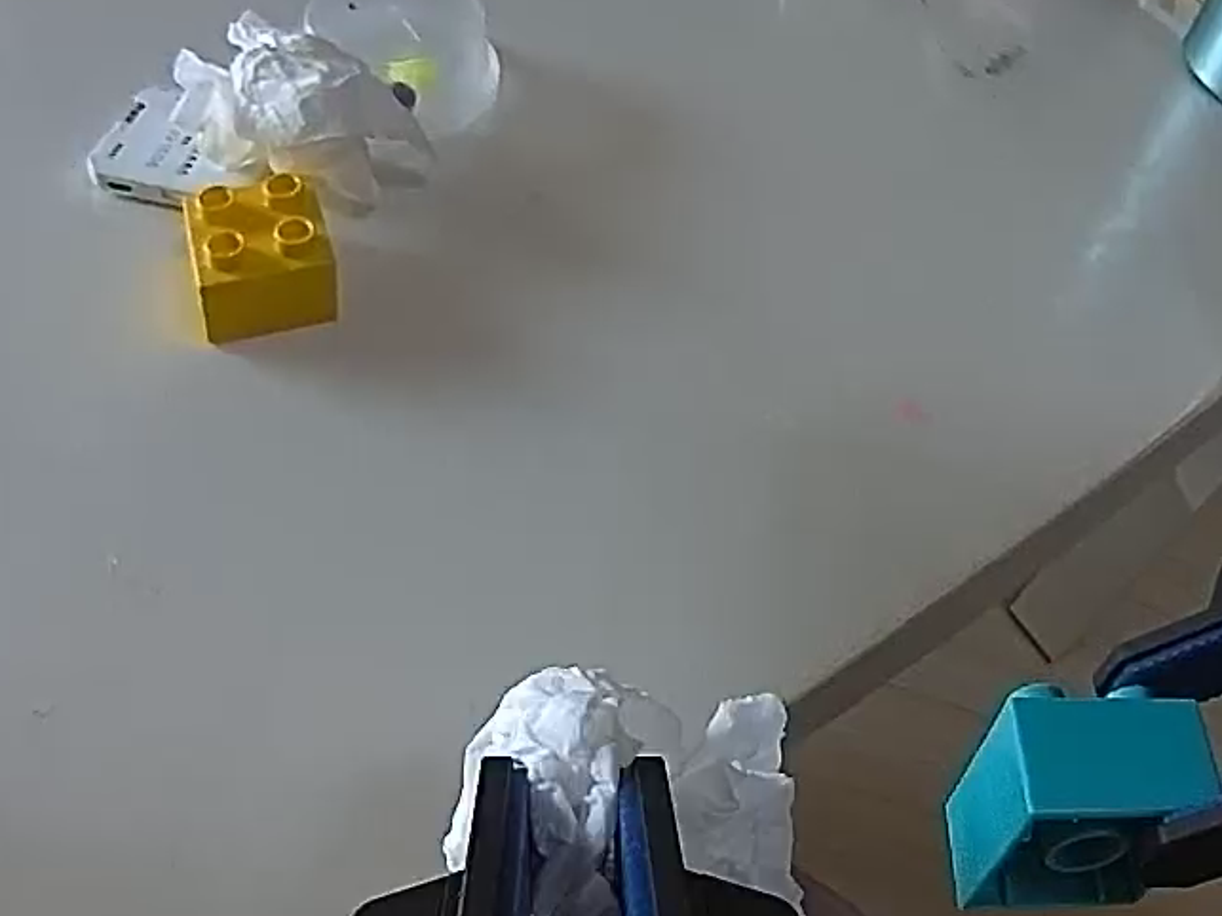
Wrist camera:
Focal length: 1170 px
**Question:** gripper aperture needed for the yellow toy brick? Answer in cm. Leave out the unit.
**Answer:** 3.1

